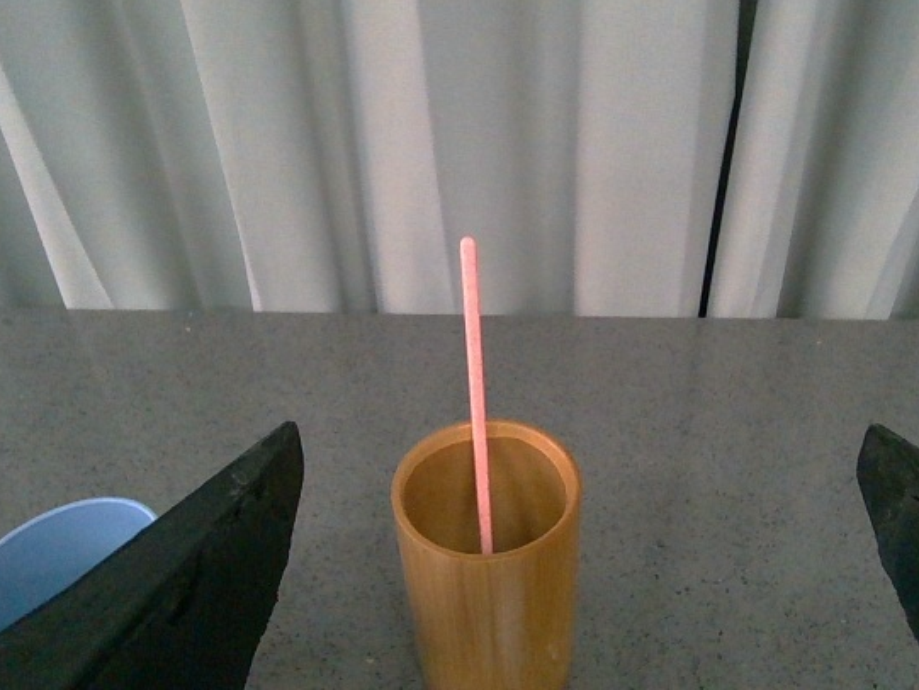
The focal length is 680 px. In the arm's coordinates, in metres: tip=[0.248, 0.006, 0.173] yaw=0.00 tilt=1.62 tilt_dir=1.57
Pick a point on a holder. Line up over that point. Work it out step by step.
Holder: pixel (486, 580)
Where the gripper would land: below the image
Gap right in the image ≈ -0.022 m
Gap up in the image ≈ 0.101 m
Image right, in the arm's axes = (cos(yaw), sin(yaw)) = (cos(0.00), sin(0.00)) = (1.000, 0.000)
Image up, in the arm's axes = (-sin(yaw), cos(yaw)) = (0.000, 1.000)
Move = gap right × image right + gap up × image up = -0.022 × (1.000, 0.000) + 0.101 × (0.000, 1.000) = (-0.022, 0.101) m
Goal = tip + move = (0.248, 0.006) + (-0.022, 0.101) = (0.226, 0.107) m
Distance to move = √((-0.022)² + 0.101²) = 0.103 m
Lined up before moving (within 0.02 m)? 0.103 ≥ 0.02, so no
